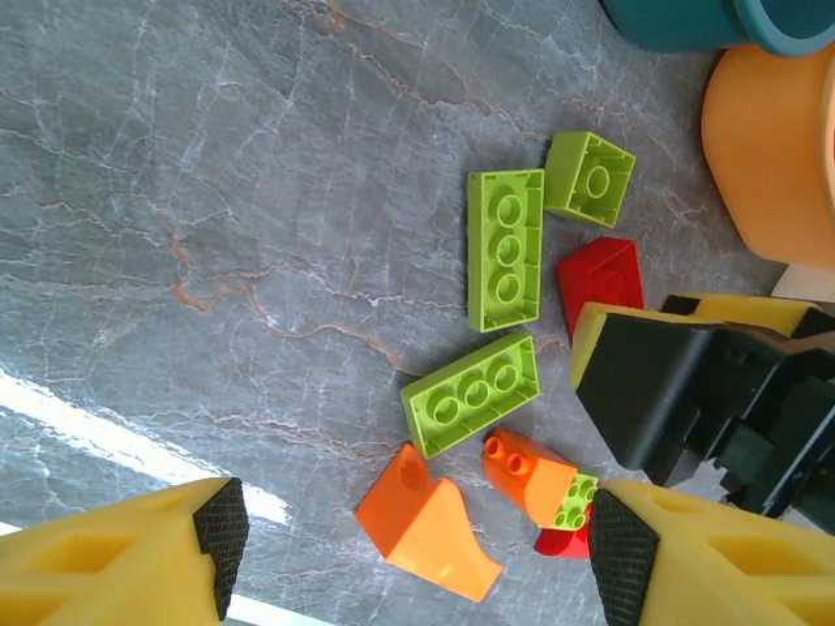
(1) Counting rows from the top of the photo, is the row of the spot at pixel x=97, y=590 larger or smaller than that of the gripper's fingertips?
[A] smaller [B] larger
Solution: [B] larger
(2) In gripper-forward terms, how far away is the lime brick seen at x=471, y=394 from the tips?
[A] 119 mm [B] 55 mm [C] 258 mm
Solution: [A] 119 mm
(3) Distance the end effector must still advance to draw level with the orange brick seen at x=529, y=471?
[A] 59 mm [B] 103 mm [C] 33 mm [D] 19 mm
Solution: [B] 103 mm
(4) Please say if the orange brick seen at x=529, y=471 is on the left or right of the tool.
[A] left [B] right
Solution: [B] right
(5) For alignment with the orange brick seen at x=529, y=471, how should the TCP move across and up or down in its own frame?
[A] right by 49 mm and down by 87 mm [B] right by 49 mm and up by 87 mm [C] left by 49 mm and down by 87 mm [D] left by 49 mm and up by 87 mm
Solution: [A] right by 49 mm and down by 87 mm
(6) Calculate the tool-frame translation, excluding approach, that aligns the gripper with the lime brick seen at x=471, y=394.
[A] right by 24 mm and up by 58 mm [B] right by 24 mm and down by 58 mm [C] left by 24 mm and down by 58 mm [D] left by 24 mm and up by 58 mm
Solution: [B] right by 24 mm and down by 58 mm
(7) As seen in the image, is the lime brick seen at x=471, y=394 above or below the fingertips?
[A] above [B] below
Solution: [A] above
